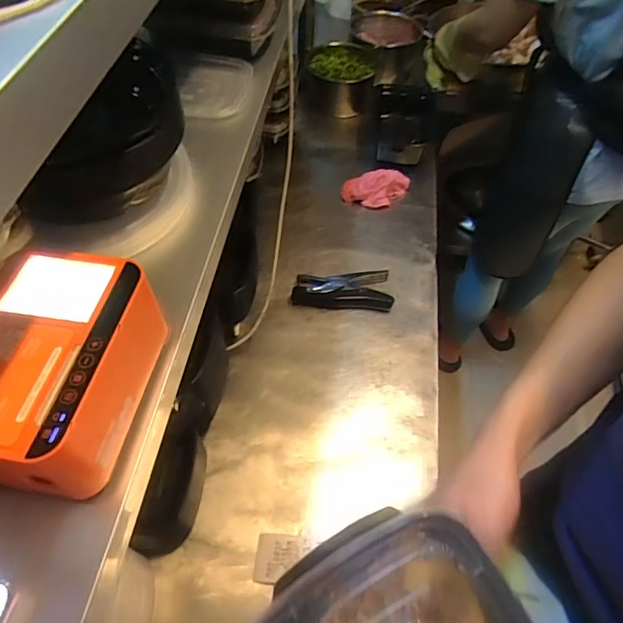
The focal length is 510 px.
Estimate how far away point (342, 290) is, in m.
0.848
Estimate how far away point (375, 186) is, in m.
0.988
